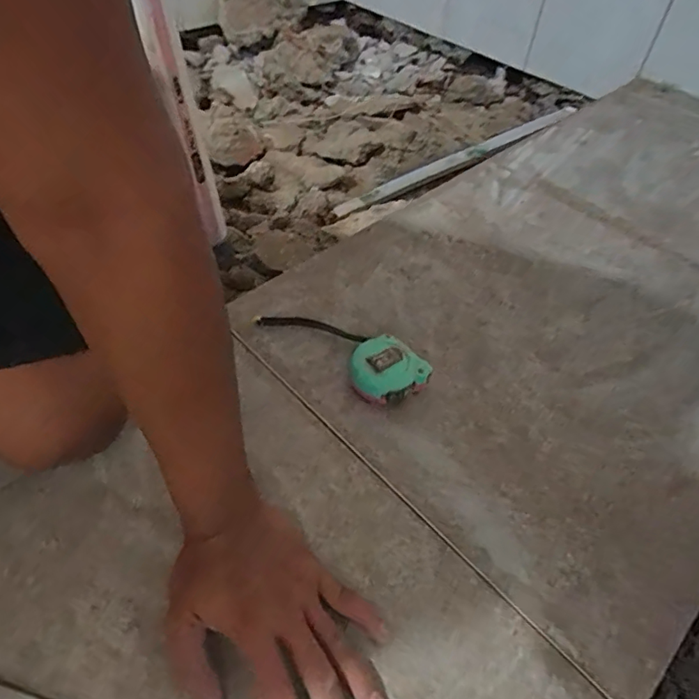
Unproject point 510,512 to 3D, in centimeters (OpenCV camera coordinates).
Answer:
(13.4, 13.6, 42.4)

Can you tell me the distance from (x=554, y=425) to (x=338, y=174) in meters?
0.673

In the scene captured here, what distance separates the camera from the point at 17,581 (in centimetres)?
37.4

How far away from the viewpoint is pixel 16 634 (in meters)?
0.352

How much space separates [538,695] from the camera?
0.340m

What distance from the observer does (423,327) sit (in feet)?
1.806

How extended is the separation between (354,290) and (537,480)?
0.287 metres

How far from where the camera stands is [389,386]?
0.467 meters

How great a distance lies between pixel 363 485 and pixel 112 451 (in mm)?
223

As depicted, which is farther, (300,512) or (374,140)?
(374,140)

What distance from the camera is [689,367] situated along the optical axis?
527mm

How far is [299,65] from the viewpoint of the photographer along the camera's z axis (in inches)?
50.97

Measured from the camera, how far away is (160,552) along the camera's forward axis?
1.293ft

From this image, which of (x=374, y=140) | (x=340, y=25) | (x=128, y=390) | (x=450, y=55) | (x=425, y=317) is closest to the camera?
(x=128, y=390)

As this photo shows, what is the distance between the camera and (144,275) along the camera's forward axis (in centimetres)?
23.2

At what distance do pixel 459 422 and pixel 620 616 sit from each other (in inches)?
7.52

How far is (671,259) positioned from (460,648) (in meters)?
0.551

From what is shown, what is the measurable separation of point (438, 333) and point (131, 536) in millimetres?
345

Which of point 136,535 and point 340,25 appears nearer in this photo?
point 136,535

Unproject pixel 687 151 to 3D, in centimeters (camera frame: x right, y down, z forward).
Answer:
(53.2, -31.1, 79.8)

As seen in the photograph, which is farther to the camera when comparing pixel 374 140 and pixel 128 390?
pixel 374 140

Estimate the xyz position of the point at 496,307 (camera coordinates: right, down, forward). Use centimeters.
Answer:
(16.7, -4.8, 57.5)

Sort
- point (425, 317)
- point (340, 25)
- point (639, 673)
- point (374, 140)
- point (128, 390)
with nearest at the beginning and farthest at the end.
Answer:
point (128, 390) < point (639, 673) < point (425, 317) < point (374, 140) < point (340, 25)
